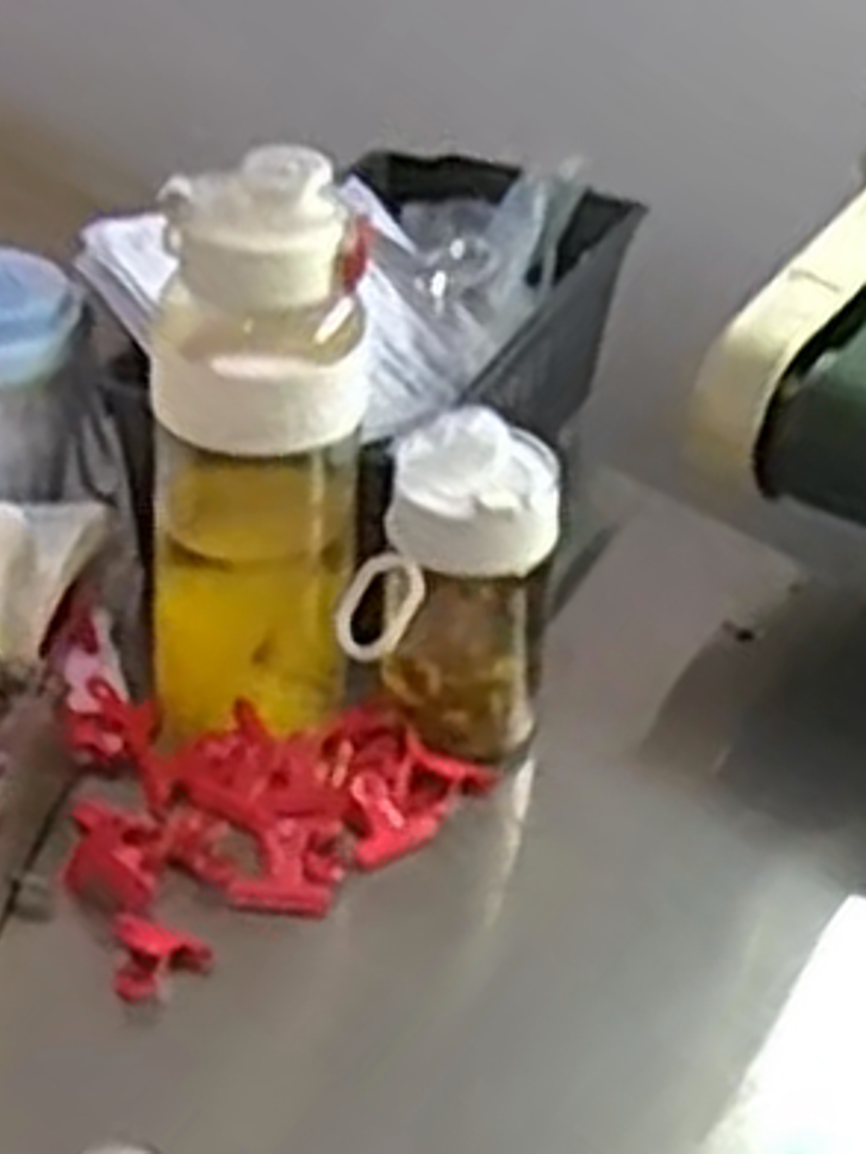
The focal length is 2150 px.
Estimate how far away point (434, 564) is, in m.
0.880
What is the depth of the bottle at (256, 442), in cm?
88.8
